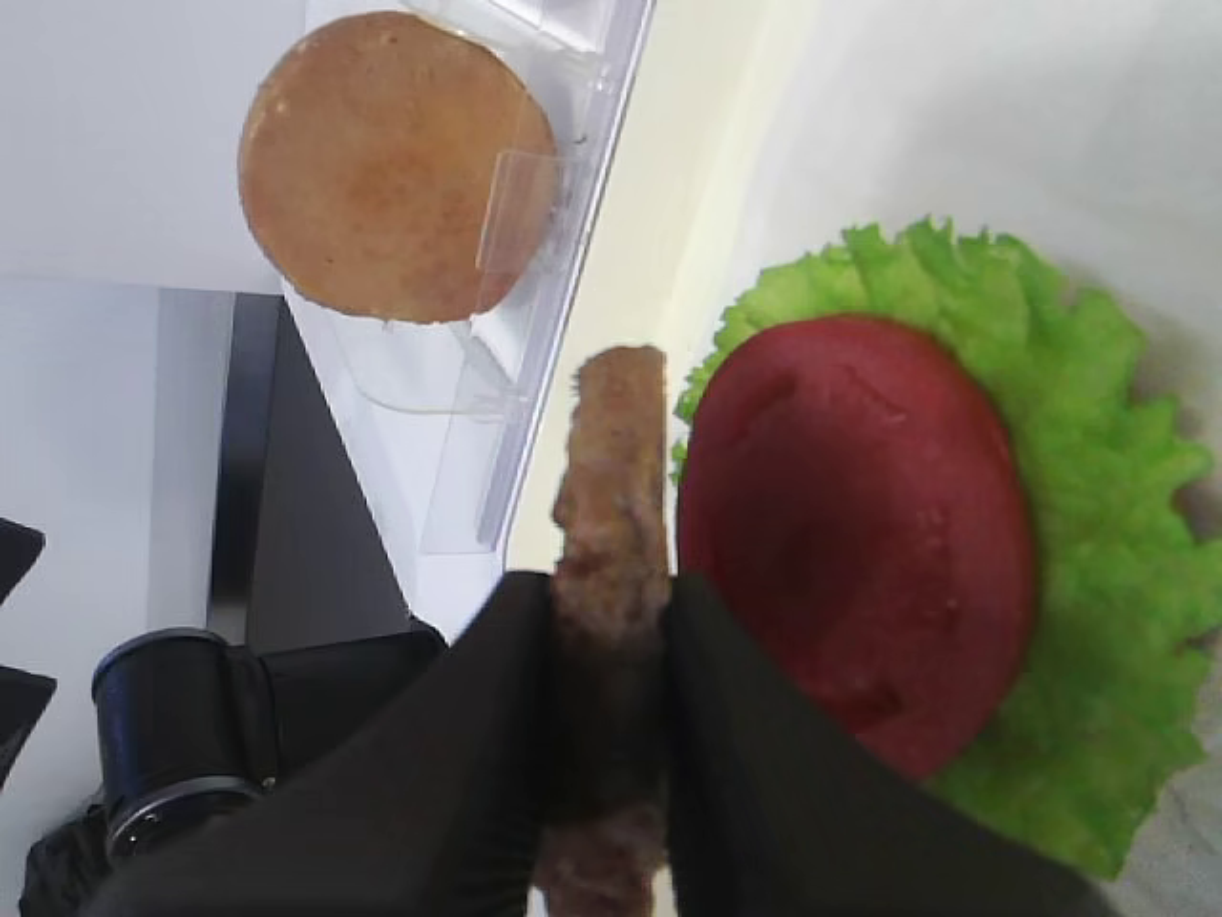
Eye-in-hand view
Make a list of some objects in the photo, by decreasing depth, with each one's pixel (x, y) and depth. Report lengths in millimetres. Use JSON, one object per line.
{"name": "clear plastic container", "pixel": [489, 371], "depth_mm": 354}
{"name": "brown round patty", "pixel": [369, 151], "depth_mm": 278}
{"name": "red tomato slice", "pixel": [848, 491], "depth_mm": 158}
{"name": "green lettuce leaf", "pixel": [1081, 749], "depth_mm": 133}

